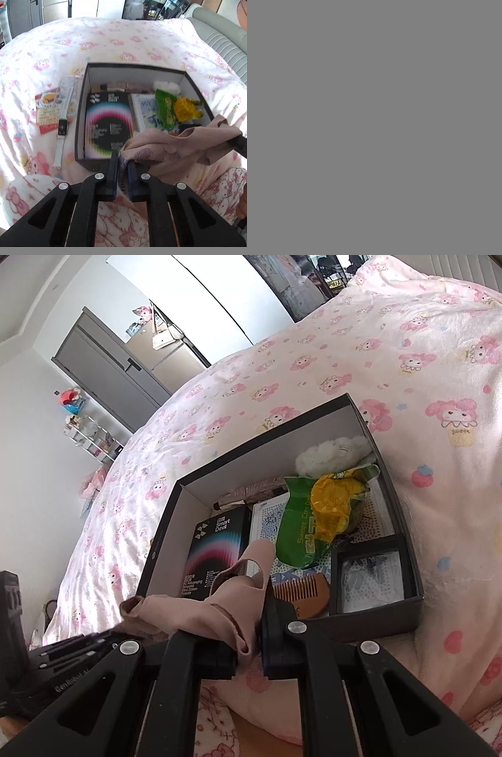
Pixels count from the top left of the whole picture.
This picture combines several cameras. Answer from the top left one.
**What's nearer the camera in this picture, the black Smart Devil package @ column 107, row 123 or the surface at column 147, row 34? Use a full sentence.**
Between the black Smart Devil package @ column 107, row 123 and the surface at column 147, row 34, the one closer to the camera is the black Smart Devil package @ column 107, row 123.

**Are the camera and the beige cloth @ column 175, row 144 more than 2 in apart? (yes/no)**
yes

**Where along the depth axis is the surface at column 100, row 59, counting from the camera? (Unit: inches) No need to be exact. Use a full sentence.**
The distance between the lens and the surface at column 100, row 59 is 16 in.

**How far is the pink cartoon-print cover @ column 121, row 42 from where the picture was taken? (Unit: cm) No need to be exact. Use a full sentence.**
The pink cartoon-print cover @ column 121, row 42 appears at a camera distance of 53 cm.

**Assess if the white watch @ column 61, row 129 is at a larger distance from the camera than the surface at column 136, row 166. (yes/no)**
yes

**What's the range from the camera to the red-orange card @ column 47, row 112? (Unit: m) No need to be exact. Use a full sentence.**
Relative to the camera, the red-orange card @ column 47, row 112 sits at a depth of 0.27 m.

